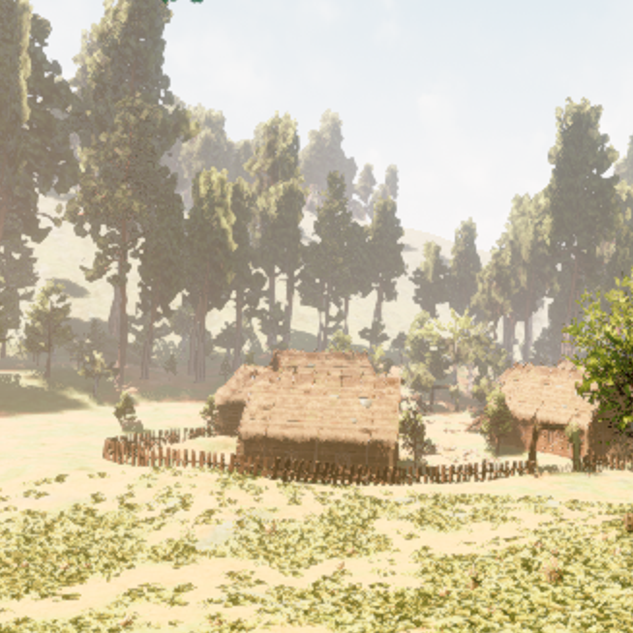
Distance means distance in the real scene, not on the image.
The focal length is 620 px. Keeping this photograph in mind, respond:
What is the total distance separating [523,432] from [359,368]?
74.4ft

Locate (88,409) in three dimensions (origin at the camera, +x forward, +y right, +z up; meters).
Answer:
(72.20, -23.69, -10.00)

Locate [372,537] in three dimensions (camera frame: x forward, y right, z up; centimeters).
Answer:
(2995, 291, -1063)

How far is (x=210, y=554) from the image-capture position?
91.1ft

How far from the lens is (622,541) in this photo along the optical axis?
81.3 ft

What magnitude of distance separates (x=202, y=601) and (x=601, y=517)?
20580 mm

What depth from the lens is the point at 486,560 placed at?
80.7 feet

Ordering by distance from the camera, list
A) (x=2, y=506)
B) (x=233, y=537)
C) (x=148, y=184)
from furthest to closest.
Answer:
(x=148, y=184) > (x=2, y=506) > (x=233, y=537)

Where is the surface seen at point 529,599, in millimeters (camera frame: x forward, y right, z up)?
(18529, 6684, -8805)

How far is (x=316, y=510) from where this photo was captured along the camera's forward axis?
33650 millimetres

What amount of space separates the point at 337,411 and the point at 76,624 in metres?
31.5

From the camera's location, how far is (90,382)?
3204 inches

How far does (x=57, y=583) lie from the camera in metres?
24.1

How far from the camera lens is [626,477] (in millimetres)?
42364

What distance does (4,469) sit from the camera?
38846mm

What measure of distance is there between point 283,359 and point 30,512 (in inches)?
1599

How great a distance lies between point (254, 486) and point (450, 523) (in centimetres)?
1110

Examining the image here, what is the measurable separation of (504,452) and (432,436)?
882 centimetres

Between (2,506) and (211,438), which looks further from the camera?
(211,438)

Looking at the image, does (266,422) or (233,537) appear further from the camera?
(266,422)

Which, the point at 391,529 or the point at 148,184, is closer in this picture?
the point at 391,529

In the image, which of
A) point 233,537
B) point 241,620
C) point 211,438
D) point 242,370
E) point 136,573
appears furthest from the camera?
point 242,370

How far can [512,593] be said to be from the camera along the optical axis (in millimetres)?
19361
